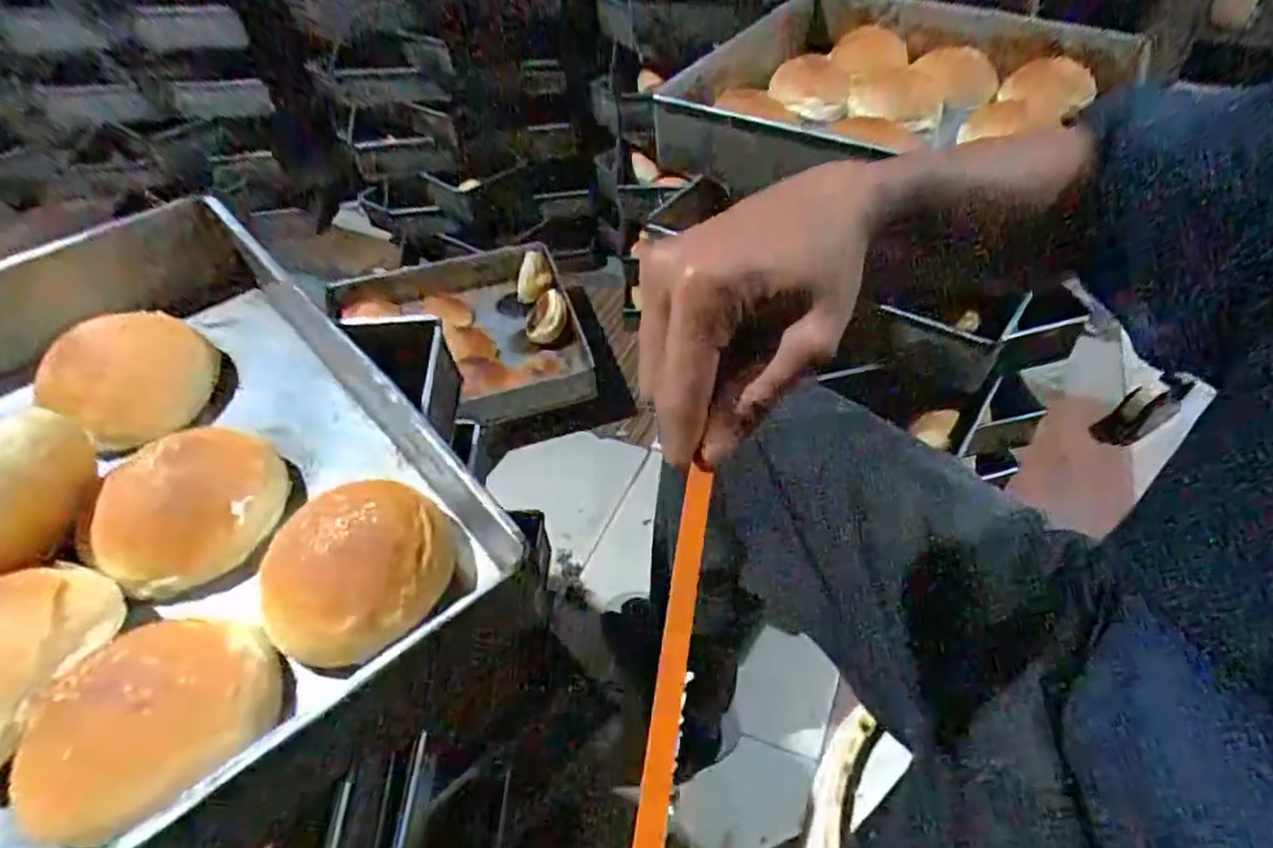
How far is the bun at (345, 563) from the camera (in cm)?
35.5
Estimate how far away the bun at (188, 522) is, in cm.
37.9
